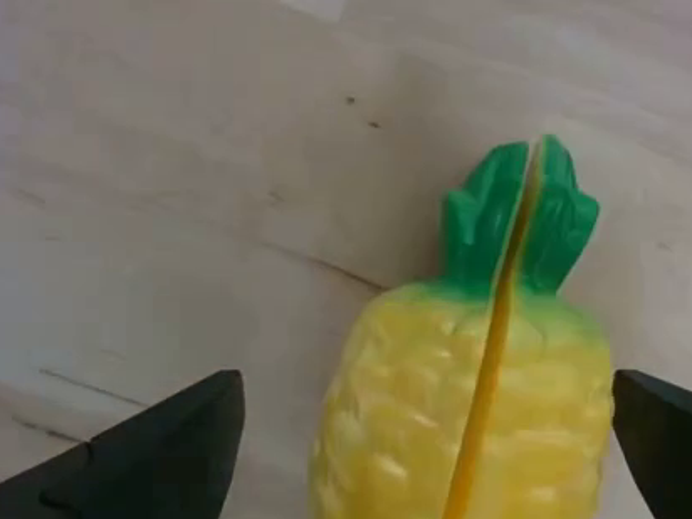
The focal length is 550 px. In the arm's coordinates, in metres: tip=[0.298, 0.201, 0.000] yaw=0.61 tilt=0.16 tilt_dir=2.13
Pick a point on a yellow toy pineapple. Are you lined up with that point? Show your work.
Yellow toy pineapple: pixel (471, 445)
Where the gripper would land: (443, 393)
Error right in the image ≈ 0.001 m
Error up in the image ≈ 0.004 m
Image right, in the arm's axes = (cos(yaw), sin(yaw)) = (cos(0.61), sin(0.61)) = (0.820, 0.573)
Image up, in the arm's axes = (-sin(yaw), cos(yaw)) = (-0.573, 0.820)
Move = error right × image right + error up × image up = 0.001 × (0.820, 0.573) + 0.004 × (-0.573, 0.820) = (-0.001, 0.004) m
New position = tip + move = (0.298, 0.201) + (-0.001, 0.004) = (0.297, 0.205) m
Distance to move = √((-0.001)² + 0.004²) = 0.004 m
Lined up (within 0.02 m)? 0.004 < 0.02, so yes
